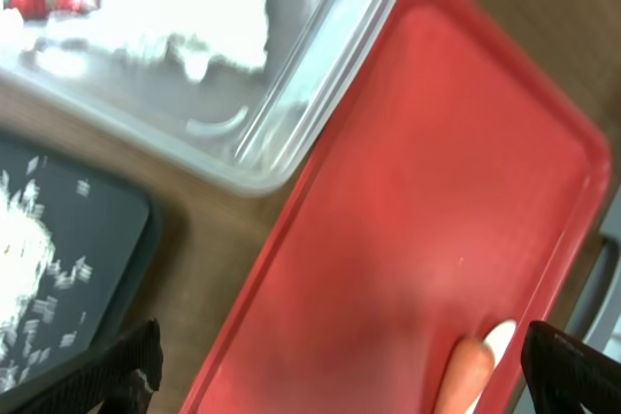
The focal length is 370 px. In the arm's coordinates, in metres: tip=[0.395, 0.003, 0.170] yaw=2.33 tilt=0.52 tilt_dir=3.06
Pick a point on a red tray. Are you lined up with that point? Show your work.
Red tray: at (424, 243)
Spot straight below the gripper: (241, 226)
Error right in the picture ≈ 0.154 m
Error up in the picture ≈ -0.024 m
Picture right, in the arm's axes = (cos(yaw), sin(yaw)) = (cos(2.33), sin(2.33)) = (-0.688, 0.725)
Picture up, in the arm's axes = (-sin(yaw), cos(yaw)) = (-0.725, -0.688)
Move = error right × picture right + error up × picture up = 0.154 × (-0.688, 0.725) + (-0.024) × (-0.725, -0.688) = (-0.089, 0.128) m
Goal = tip + move = (0.395, 0.003) + (-0.089, 0.128) = (0.306, 0.131) m
Distance to move = √((-0.089)² + 0.128²) = 0.156 m
Lined up (within 0.02 m)? 0.156 ≥ 0.02, so no
